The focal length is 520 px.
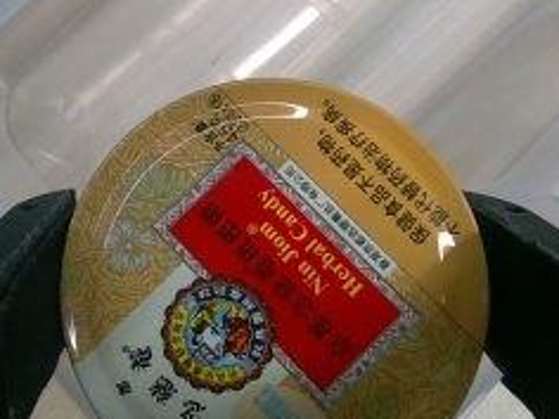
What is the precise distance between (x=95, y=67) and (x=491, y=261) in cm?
18.4

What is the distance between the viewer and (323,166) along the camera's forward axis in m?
0.081

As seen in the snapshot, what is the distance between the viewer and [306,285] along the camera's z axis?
80 millimetres

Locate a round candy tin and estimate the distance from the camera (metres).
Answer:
[273,287], 0.080 metres

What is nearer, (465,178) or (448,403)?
(448,403)

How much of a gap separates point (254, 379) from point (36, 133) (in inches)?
6.96

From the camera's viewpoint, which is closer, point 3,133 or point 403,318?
point 403,318

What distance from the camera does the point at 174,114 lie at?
0.080m

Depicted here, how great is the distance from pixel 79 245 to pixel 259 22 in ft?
0.549

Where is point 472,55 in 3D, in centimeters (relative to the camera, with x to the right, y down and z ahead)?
(7.9, -6.4, 22.1)

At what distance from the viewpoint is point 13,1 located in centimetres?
21.8

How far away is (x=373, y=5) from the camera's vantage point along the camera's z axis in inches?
8.76

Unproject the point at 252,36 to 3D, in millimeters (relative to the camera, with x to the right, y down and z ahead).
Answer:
(-12, -75, 219)

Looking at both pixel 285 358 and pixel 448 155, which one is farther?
pixel 448 155

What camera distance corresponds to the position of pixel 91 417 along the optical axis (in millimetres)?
198

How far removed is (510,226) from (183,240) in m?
0.053

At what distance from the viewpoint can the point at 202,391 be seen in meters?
0.078

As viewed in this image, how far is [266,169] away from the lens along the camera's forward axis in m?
0.080
